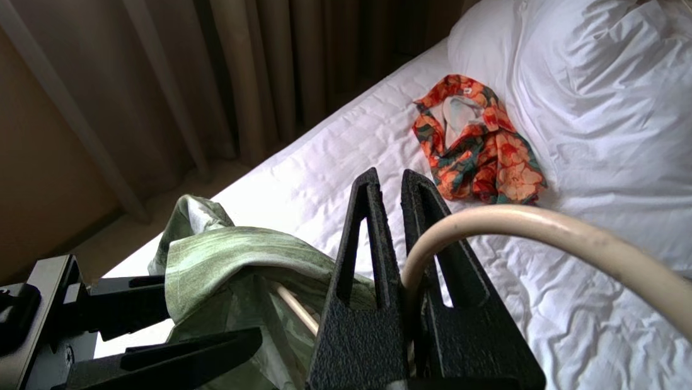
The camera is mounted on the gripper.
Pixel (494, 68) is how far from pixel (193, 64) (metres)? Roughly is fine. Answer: Roughly 1.22 m in a straight line.
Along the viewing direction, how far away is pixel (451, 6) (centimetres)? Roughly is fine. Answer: 193 cm, roughly.
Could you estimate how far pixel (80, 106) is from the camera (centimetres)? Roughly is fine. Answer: It's 153 cm away.
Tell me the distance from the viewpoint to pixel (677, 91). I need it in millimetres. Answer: It's about 751 mm away.
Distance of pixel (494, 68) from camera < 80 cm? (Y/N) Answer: N
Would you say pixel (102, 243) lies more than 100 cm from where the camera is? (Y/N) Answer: Y
